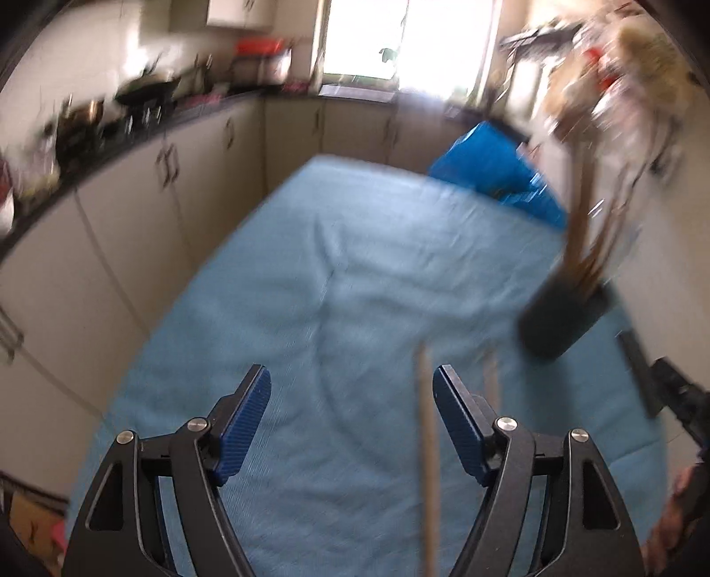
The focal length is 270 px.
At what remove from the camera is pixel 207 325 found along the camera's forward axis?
0.222m

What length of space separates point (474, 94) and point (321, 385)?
202.8cm

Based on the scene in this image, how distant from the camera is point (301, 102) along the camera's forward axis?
1144mm

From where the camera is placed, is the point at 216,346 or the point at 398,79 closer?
the point at 216,346

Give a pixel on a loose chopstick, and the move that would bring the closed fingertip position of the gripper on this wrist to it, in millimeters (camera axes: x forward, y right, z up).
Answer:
[427,465], offset (38, 55, -90)

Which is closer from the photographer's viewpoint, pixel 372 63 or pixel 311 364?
pixel 311 364

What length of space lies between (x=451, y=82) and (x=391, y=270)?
1.866m

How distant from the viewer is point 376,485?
0.156 metres

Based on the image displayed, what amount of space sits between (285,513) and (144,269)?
977mm

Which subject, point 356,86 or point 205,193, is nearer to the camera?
point 205,193

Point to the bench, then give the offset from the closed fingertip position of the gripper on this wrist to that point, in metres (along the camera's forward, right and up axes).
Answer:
(310, 266), offset (0.162, -0.046, 0.069)

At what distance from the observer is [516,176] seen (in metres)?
0.654

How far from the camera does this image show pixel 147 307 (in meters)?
0.830

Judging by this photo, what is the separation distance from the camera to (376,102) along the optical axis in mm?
1094

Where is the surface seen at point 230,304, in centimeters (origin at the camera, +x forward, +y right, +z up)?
(24.2, -11.6, -0.7)

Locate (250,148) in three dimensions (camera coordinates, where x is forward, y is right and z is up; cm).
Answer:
(123.8, -55.0, 80.1)

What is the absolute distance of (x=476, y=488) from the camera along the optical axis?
15.5 centimetres

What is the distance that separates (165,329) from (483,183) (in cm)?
83.2

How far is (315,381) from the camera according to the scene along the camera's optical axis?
0.676ft
